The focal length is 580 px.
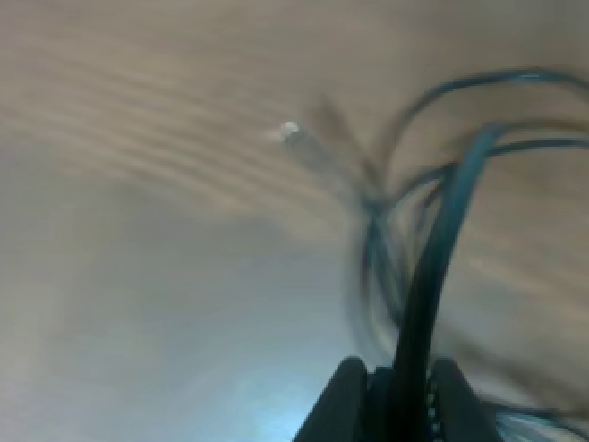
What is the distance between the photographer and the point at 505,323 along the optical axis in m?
0.31

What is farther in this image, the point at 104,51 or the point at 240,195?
the point at 104,51

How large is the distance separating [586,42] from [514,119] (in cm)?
6.6

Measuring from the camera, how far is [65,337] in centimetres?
36.1

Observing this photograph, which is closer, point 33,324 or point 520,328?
point 520,328

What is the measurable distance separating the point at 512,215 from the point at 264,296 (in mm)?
149

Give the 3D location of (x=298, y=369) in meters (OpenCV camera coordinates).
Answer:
(0.004, 0.082, 0.333)

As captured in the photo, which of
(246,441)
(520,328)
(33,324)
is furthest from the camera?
(33,324)

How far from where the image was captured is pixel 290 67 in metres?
0.35

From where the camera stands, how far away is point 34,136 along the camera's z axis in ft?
1.24

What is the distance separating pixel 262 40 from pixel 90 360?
0.688 ft

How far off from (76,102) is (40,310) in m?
0.12

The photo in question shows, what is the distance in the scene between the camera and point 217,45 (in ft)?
1.19

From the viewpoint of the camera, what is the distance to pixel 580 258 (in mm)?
308

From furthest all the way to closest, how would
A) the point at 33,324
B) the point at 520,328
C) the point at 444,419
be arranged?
the point at 33,324, the point at 520,328, the point at 444,419

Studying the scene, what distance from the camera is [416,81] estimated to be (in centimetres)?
33.7

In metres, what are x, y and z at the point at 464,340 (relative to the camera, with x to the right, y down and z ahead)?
(0.095, 0.067, 0.316)

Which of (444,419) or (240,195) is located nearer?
(444,419)

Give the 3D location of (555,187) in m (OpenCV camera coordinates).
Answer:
(0.150, -0.019, 0.315)

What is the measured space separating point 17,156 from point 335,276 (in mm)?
204

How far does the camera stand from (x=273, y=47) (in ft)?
1.17

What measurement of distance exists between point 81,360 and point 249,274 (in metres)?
0.11

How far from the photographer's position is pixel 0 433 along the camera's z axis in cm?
36.2
